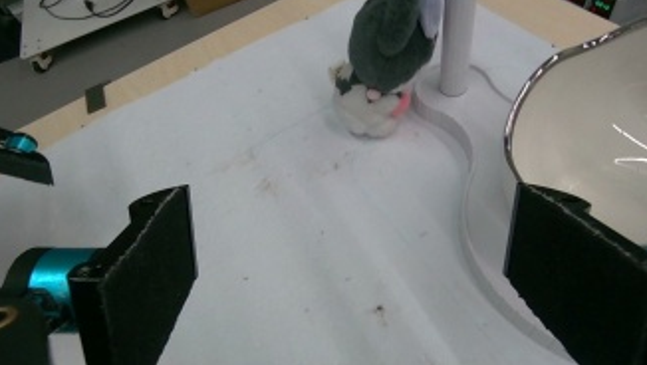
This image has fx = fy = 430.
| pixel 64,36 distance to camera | 166.8 centimetres. |
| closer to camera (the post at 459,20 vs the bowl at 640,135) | The bowl. |
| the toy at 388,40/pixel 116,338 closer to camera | Pixel 116,338. |
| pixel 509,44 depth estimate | 37.2 centimetres. |
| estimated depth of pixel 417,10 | 23.6 centimetres. |
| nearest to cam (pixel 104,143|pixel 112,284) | Pixel 112,284. |
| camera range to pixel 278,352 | 24.5 centimetres. |
